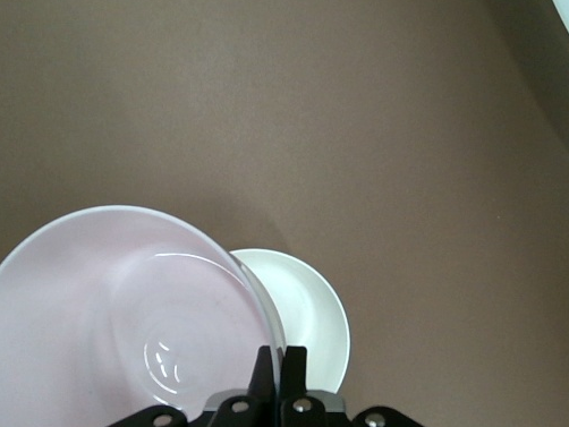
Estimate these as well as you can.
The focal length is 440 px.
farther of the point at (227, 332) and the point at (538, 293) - The point at (538, 293).
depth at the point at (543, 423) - 33.9cm.
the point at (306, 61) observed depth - 30.3cm.
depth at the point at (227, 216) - 30.1cm.
